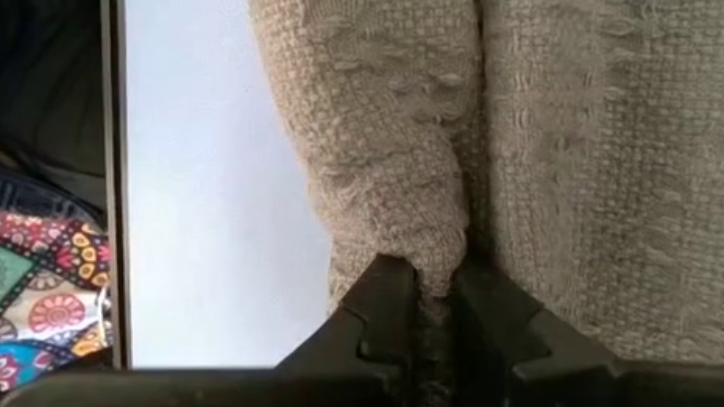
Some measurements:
which of the point at (127, 150) and the point at (648, 159) does the camera see from farther away point at (127, 150)
which of the point at (593, 197) and the point at (470, 348) does the camera see from farther away point at (593, 197)
The point at (448, 192) — depth? I need it in cm. Roughly is fine. Digits only. 10
Checking: how far is the point at (451, 237) from my camera right now? I need it in cm. Roughly is fine. Digits only. 9
